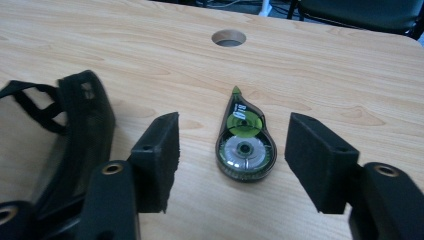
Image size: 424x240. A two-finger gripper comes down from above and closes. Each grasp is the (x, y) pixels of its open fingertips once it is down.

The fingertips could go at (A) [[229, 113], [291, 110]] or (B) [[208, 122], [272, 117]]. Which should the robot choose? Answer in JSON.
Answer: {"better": "B", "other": "finger_hits_object"}

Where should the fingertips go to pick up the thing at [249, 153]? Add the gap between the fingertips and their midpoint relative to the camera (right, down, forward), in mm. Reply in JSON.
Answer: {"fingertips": [[208, 128], [276, 128]], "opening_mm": 63, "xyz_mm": [28, 8, 200]}

